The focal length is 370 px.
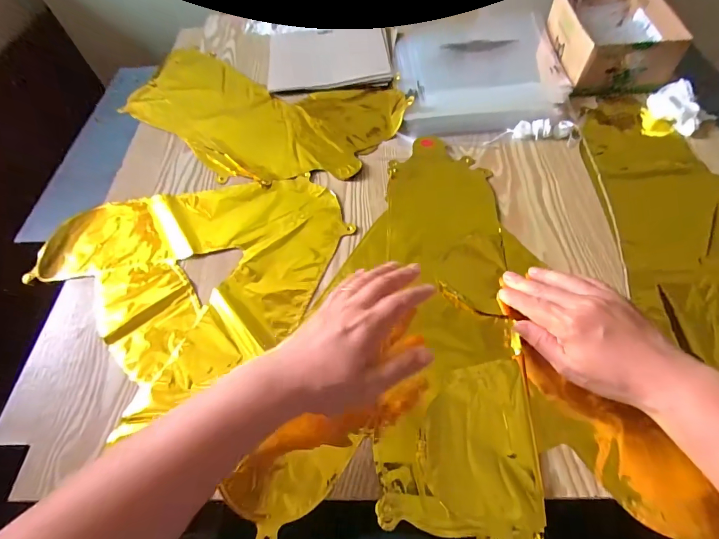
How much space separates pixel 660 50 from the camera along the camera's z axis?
20.16 inches

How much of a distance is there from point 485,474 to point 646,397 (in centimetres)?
12.9

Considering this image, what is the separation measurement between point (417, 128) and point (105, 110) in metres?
0.58

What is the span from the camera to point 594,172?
18.08 inches

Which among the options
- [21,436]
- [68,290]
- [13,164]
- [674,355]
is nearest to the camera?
[674,355]

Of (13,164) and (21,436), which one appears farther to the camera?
(13,164)

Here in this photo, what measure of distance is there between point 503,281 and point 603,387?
128mm

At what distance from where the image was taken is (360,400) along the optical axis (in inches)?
10.59

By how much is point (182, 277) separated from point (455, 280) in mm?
300

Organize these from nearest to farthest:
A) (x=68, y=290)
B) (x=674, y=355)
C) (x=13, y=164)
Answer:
(x=674, y=355) < (x=68, y=290) < (x=13, y=164)

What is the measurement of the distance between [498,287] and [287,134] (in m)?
0.36

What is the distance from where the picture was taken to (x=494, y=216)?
1.419 feet

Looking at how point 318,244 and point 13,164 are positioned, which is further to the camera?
point 13,164

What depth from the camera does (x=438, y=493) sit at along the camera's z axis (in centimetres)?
28.6

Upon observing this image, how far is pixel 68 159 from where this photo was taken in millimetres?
599

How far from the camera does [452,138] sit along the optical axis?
520 millimetres

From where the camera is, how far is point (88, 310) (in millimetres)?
405

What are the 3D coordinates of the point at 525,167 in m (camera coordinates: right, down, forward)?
(0.211, -0.129, 0.474)

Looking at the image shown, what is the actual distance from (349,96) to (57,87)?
48.0 cm

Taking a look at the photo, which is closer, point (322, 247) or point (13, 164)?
point (322, 247)

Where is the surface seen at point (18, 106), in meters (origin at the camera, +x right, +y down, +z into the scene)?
(-0.486, -0.232, 0.532)

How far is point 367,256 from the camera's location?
41.6 cm

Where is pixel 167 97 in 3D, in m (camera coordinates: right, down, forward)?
(-0.320, -0.287, 0.622)
